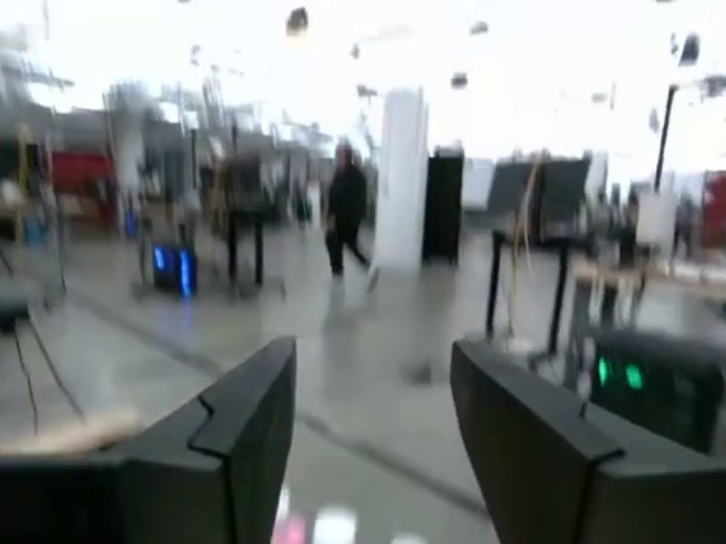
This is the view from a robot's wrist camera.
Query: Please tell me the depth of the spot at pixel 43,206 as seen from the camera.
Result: 4.97 metres.
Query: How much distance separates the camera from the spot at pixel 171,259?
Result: 4.58 metres.
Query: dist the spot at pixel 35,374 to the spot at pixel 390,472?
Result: 2.13 metres.
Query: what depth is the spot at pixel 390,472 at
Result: 2.11 metres.
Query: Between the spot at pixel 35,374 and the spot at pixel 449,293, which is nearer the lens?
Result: The spot at pixel 35,374.
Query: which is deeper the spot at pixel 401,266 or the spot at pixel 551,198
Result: The spot at pixel 401,266.
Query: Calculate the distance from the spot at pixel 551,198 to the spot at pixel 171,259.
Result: 3.32 metres.
